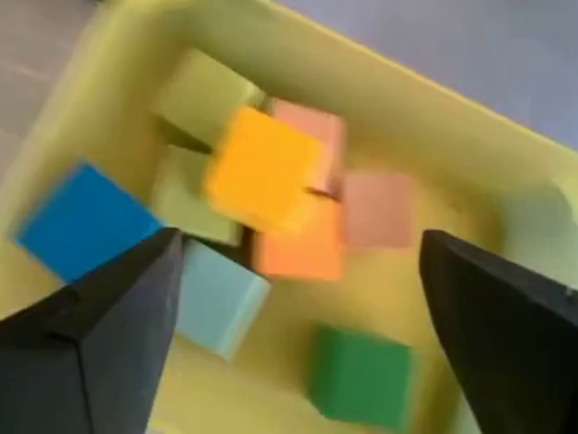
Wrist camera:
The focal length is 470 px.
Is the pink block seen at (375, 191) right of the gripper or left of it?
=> Right, judging by the image.
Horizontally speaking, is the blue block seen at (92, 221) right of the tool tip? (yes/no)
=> no
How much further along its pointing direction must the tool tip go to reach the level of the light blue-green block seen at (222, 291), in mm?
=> 38 millimetres.
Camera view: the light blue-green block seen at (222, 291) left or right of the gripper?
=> Left.
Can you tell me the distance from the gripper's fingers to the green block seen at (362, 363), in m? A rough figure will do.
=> My estimate: 0.08 metres.
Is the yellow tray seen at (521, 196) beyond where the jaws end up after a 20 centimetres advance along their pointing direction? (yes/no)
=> no
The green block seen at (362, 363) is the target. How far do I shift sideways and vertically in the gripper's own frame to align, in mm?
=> Move the gripper 29 millimetres to the right and 68 millimetres down.
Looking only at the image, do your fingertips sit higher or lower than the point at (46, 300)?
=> The fingertips are higher in the image.
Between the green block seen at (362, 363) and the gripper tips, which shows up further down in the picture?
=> The green block seen at (362, 363) is further down in the picture.
